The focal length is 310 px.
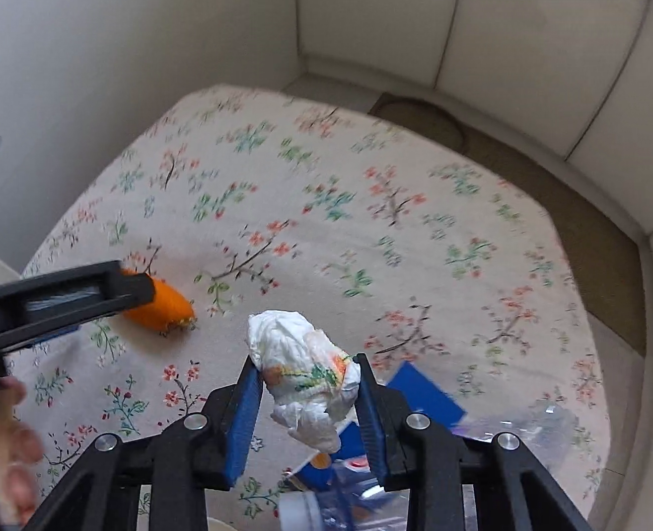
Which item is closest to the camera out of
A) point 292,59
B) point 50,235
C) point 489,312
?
point 489,312

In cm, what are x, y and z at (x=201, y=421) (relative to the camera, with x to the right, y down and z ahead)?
(-3.3, 4.1, 6.8)

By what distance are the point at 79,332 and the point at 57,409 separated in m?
0.07

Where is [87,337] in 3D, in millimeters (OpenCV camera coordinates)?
(-186, 53, 180)

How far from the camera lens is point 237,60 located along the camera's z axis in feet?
1.81

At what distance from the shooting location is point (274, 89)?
74.0 centimetres

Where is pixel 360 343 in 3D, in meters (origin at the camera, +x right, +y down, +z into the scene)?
(0.022, 0.049, 0.188)

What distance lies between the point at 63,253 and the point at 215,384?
0.672 ft

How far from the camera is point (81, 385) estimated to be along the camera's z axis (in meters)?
0.16

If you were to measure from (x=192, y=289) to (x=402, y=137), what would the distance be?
0.749 ft

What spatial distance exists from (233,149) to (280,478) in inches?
10.44

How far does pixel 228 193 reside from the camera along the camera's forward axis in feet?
0.76

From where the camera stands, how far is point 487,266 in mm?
218

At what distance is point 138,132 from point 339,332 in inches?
19.25

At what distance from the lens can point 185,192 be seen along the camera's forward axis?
0.24m

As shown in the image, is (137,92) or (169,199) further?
(137,92)

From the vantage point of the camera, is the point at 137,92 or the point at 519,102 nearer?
the point at 137,92

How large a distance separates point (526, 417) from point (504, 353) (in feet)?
0.18

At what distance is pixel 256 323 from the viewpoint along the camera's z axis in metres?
0.12

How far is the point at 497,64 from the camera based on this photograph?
0.51m

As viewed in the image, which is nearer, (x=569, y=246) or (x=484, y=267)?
(x=484, y=267)

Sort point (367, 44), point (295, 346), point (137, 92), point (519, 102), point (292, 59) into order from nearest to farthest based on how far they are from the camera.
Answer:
point (295, 346), point (137, 92), point (519, 102), point (367, 44), point (292, 59)

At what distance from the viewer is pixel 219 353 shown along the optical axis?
0.18m
